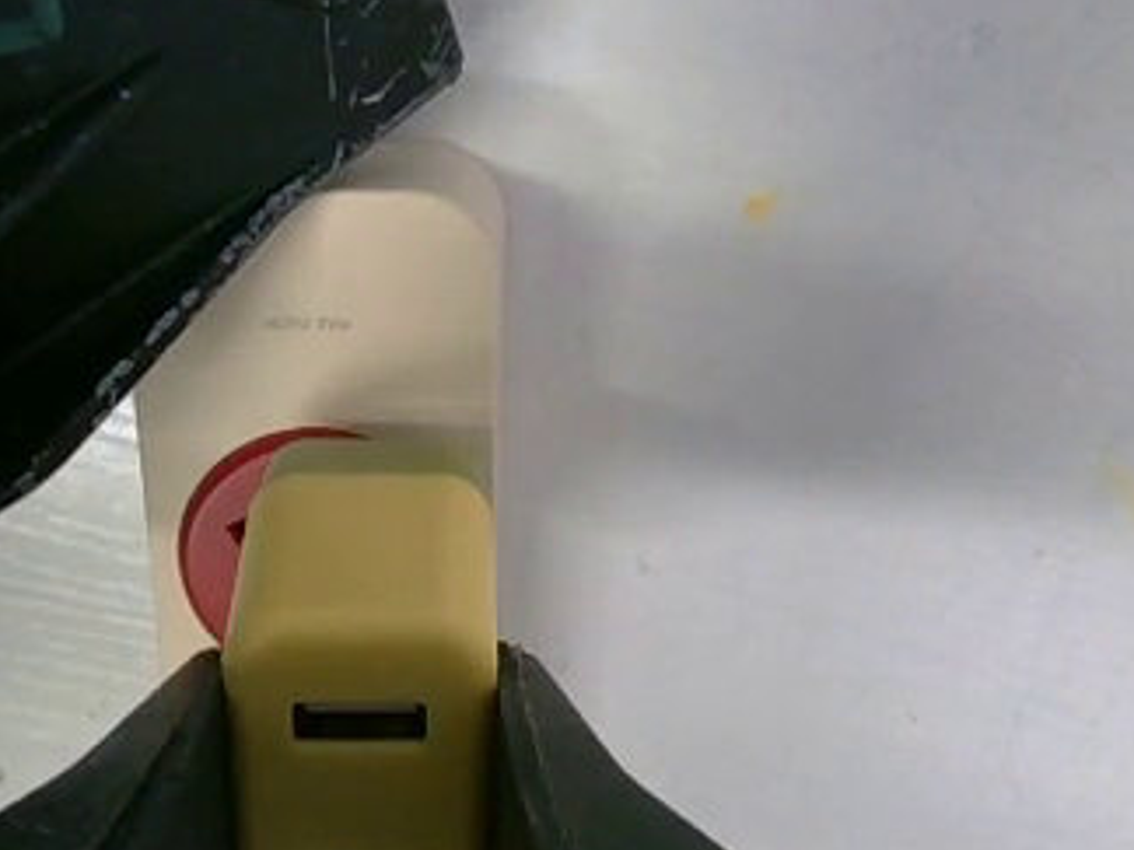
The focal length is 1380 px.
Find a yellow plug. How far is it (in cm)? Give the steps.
Position in the image: (358, 659)
Endpoints: (229, 696), (491, 696)
Span in pixels = 491 - 229 = 262 px
Physical span: about 2.5 cm
Depth = focal length * physical span / span in pixels = 1380 * 2.5 / 262 = 13.2 cm
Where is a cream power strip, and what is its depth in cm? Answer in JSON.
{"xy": [358, 327], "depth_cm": 16.4}
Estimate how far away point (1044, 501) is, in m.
0.201
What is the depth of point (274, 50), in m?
0.146
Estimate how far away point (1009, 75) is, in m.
0.176
